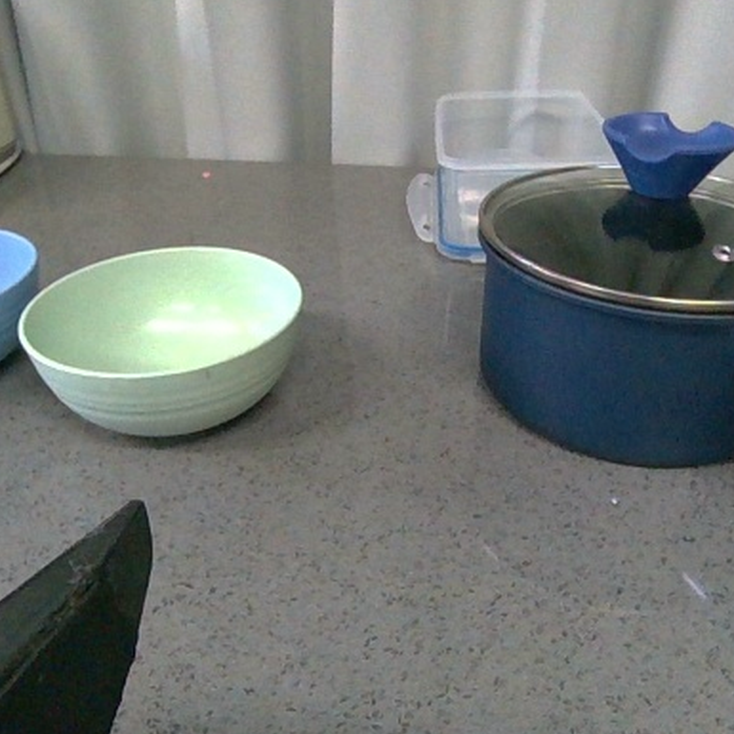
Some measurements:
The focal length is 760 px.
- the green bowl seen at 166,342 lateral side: left
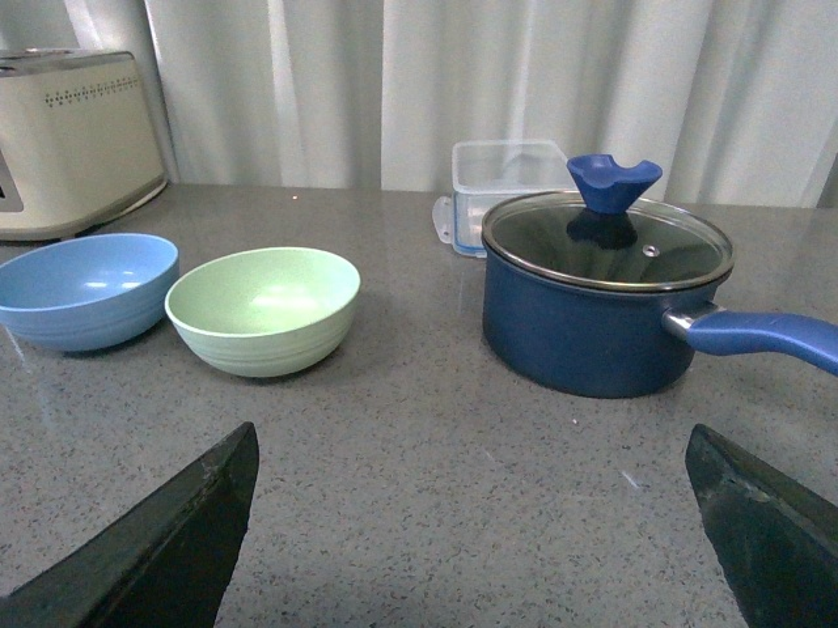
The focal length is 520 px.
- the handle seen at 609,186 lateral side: right
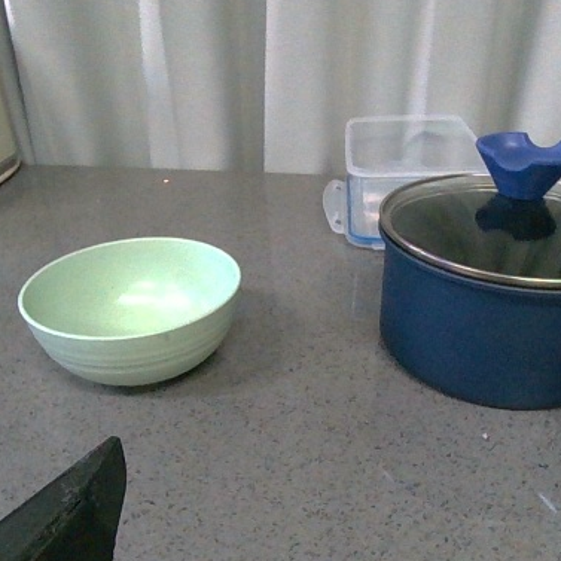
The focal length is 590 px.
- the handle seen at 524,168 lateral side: right
